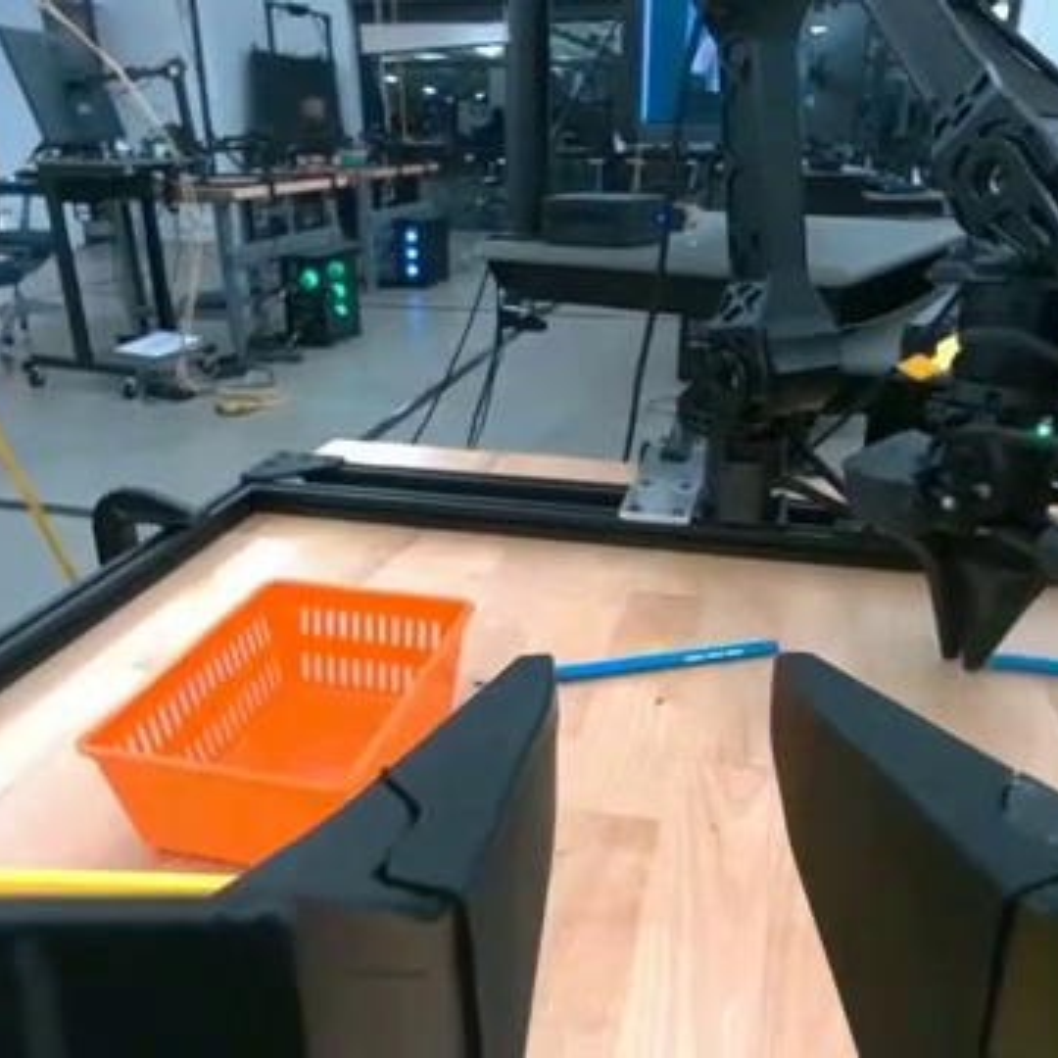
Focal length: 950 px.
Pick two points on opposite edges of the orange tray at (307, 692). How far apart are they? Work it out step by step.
Physical span ≈ 16.2 cm
Opposite edges: (137, 827), (424, 598)
Apparent span = √((424 − 137)² + (827 − 598)²) = 367 px
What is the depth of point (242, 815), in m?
0.36
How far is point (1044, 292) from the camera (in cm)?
43.2
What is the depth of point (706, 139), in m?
1.05
